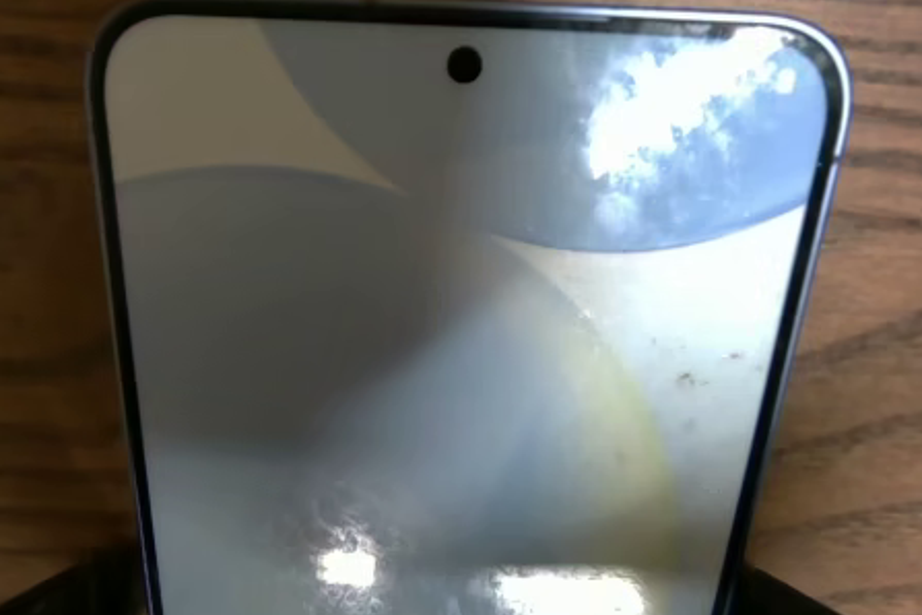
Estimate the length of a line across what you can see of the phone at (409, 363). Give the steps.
Physical span: about 7.5 cm
Opposite edges: (120, 363), (788, 363)
Apparent span = 788 - 120 = 668 px
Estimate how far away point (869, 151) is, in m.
0.07
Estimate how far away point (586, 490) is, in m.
0.08
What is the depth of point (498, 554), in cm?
8.2
